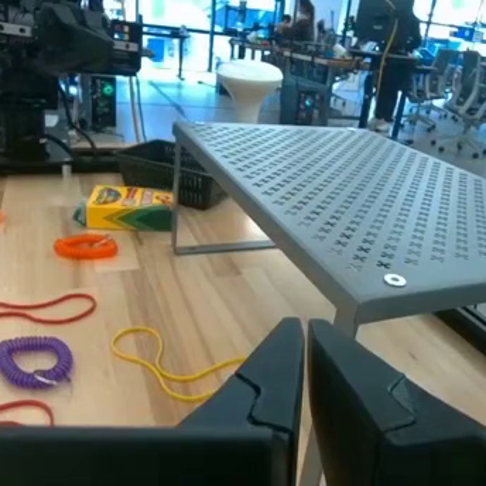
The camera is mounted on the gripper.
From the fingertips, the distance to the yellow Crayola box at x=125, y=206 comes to 17.7 in.
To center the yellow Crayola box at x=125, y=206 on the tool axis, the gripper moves 6.8 in to the left and 2.9 in down.
